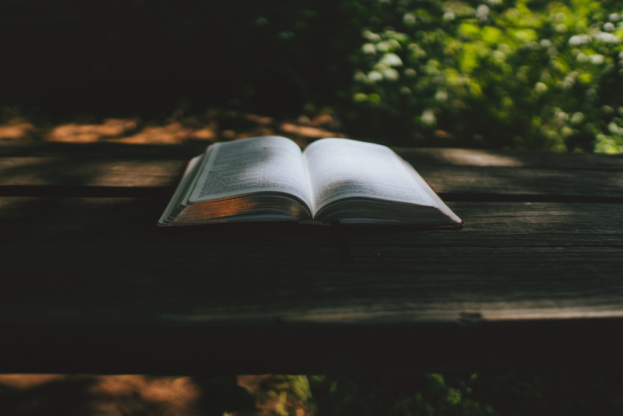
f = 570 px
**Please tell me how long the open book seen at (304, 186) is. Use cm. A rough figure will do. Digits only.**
26

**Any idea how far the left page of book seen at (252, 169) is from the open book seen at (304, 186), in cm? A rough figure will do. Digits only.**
5

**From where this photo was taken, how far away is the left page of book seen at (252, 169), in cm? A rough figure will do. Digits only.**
55

